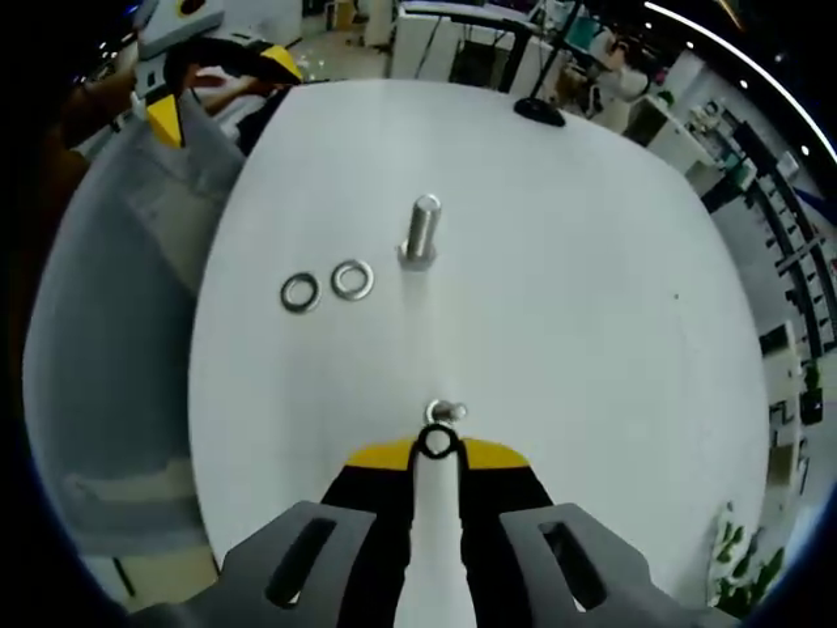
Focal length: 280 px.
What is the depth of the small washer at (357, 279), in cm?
23.3
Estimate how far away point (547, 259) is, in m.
0.259
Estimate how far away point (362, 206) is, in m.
0.249
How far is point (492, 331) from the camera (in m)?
0.221
